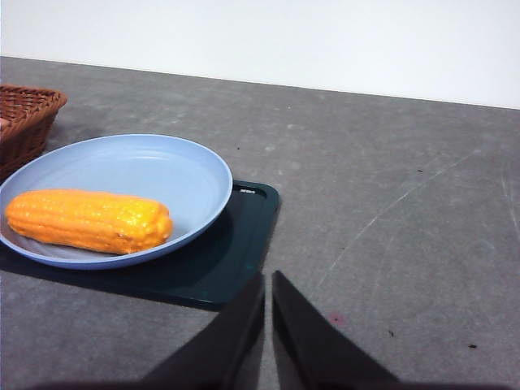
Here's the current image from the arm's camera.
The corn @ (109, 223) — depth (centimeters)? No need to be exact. Somewhere near 27cm.
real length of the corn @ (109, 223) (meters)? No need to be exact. Maybe 0.13m.
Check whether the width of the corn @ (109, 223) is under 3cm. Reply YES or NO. NO.
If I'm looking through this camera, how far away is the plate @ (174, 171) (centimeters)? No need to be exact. Somewhere near 40cm.
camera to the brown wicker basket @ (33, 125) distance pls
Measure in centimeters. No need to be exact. The brown wicker basket @ (33, 125) sits about 38cm away.
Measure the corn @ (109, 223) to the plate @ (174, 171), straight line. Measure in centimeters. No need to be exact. Roughly 14cm.
